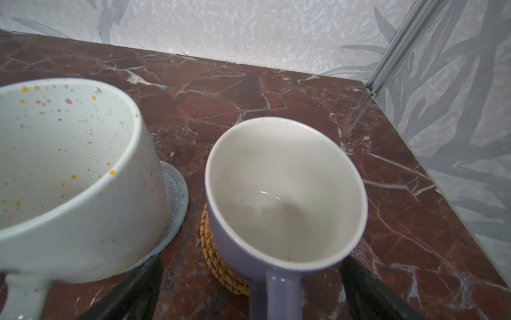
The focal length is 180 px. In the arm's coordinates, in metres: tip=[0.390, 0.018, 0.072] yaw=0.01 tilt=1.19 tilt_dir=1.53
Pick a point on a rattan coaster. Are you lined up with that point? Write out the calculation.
Rattan coaster: pixel (229, 279)
Where the gripper would land if lowered straight down: (246, 264)
Error right in the picture ≈ -0.006 m
Error up in the picture ≈ 0.004 m
Picture right, in the arm's axes = (cos(yaw), sin(yaw)) = (cos(0.01), sin(0.01)) = (1.000, 0.010)
Picture up, in the arm's axes = (-sin(yaw), cos(yaw)) = (-0.010, 1.000)
Move = error right · picture right + error up · picture up = -0.006 · (1.000, 0.010) + 0.004 · (-0.010, 1.000) = (-0.006, 0.004) m
Goal = tip + move = (0.390, 0.018) + (-0.006, 0.004) = (0.384, 0.022) m
Distance to move = √((-0.006)² + 0.004²) = 0.007 m
Lined up (within 0.02 m)? 0.007 < 0.02, so yes
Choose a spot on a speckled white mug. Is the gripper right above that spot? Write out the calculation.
Speckled white mug: pixel (84, 197)
Where the gripper would land if lowered straight down: (246, 264)
Error right in the picture ≈ -0.066 m
Error up in the picture ≈ 0.012 m
Picture right, in the arm's axes = (cos(yaw), sin(yaw)) = (cos(0.01), sin(0.01)) = (1.000, 0.010)
Picture up, in the arm's axes = (-sin(yaw), cos(yaw)) = (-0.010, 1.000)
Move = error right · picture right + error up · picture up = -0.066 · (1.000, 0.010) + 0.012 · (-0.010, 1.000) = (-0.066, 0.011) m
Goal = tip + move = (0.390, 0.018) + (-0.066, 0.011) = (0.324, 0.029) m
Distance to move = √((-0.066)² + 0.011²) = 0.067 m
Lined up (within 0.02 m)? 0.067 ≥ 0.02, so no
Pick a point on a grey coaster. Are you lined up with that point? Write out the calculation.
Grey coaster: pixel (174, 180)
Where the gripper would land if lowered straight down: (246, 264)
Error right in the picture ≈ -0.067 m
Error up in the picture ≈ 0.084 m
Picture right, in the arm's axes = (cos(yaw), sin(yaw)) = (cos(0.01), sin(0.01)) = (1.000, 0.010)
Picture up, in the arm's axes = (-sin(yaw), cos(yaw)) = (-0.010, 1.000)
Move = error right · picture right + error up · picture up = -0.067 · (1.000, 0.010) + 0.084 · (-0.010, 1.000) = (-0.068, 0.083) m
Goal = tip + move = (0.390, 0.018) + (-0.068, 0.083) = (0.322, 0.101) m
Distance to move = √((-0.068)² + 0.083²) = 0.107 m
Lined up (within 0.02 m)? 0.107 ≥ 0.02, so no
